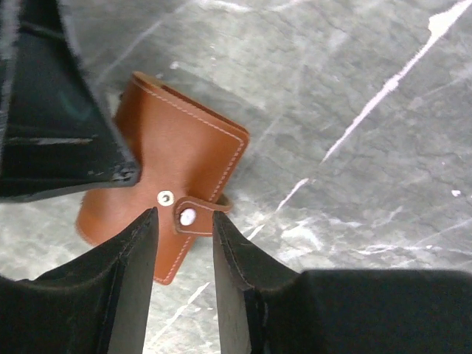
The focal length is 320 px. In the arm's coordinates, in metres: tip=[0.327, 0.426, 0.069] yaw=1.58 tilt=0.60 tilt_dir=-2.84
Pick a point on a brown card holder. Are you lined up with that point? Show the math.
Brown card holder: at (186, 143)
Spot straight below the gripper: (194, 197)
Offset right in the picture ≈ -0.005 m
Offset up in the picture ≈ 0.028 m
Picture right, in the arm's axes = (cos(yaw), sin(yaw)) = (cos(1.58), sin(1.58)) = (-0.009, 1.000)
Picture up, in the arm's axes = (-sin(yaw), cos(yaw)) = (-1.000, -0.009)
Move = offset right * picture right + offset up * picture up = -0.005 * (-0.009, 1.000) + 0.028 * (-1.000, -0.009) = (-0.028, -0.005) m
Target = tip + move = (0.327, 0.426) + (-0.028, -0.005) = (0.299, 0.421) m
Length of the move = sqrt((-0.028)^2 + (-0.005)^2) = 0.028 m
Lined up (within 0.02 m)? 0.028 >= 0.02, so no
